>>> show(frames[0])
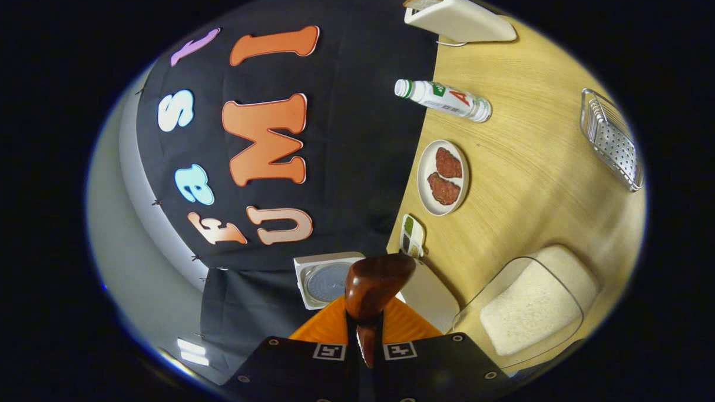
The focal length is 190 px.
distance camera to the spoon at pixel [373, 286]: 79 millimetres
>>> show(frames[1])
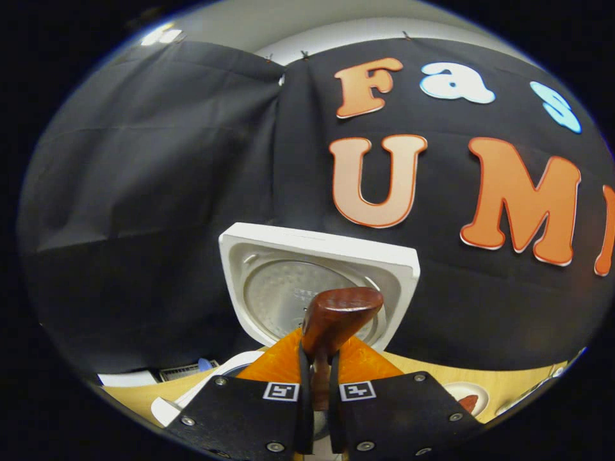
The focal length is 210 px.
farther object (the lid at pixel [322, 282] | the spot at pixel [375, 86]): the spot at pixel [375, 86]
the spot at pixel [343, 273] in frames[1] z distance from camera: 177 millimetres
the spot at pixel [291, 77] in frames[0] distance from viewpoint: 421 millimetres
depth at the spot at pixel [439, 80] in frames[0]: 396 millimetres
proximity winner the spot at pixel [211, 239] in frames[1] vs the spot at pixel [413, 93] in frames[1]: the spot at pixel [413, 93] in frames[1]
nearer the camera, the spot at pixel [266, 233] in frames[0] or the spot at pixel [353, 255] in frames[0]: the spot at pixel [353, 255] in frames[0]
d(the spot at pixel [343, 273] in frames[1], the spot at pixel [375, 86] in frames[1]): 654 millimetres
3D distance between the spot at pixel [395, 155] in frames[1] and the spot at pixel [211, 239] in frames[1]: 759 millimetres
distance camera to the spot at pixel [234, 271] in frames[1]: 212 millimetres
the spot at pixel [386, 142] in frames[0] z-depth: 608 millimetres
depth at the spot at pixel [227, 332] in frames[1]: 969 millimetres
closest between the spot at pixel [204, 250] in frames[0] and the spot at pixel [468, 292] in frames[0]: the spot at pixel [468, 292] in frames[0]
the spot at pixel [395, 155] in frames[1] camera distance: 468 millimetres
